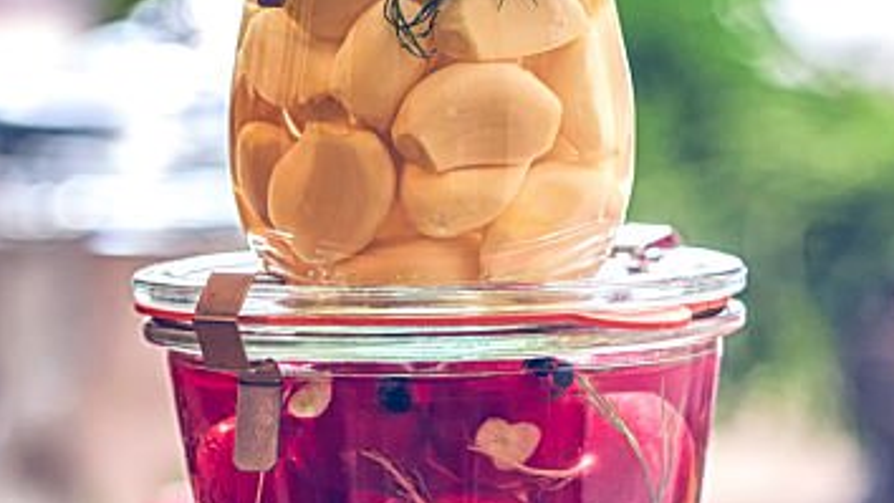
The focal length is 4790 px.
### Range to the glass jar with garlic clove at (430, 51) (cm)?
About 80.9 centimetres

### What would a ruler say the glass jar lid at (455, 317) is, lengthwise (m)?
About 0.102 metres

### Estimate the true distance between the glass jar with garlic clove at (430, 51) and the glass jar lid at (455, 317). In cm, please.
About 4.7 centimetres

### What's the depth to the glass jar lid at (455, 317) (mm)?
About 825 millimetres

